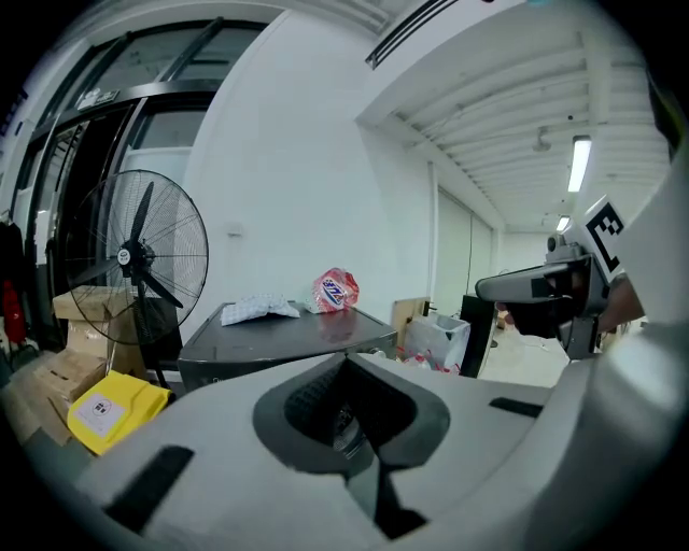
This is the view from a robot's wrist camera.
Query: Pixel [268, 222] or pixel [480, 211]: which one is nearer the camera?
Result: pixel [268, 222]
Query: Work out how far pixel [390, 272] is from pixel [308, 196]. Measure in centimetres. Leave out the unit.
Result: 98
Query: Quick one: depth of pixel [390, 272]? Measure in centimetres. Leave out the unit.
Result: 150
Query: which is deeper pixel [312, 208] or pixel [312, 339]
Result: pixel [312, 208]
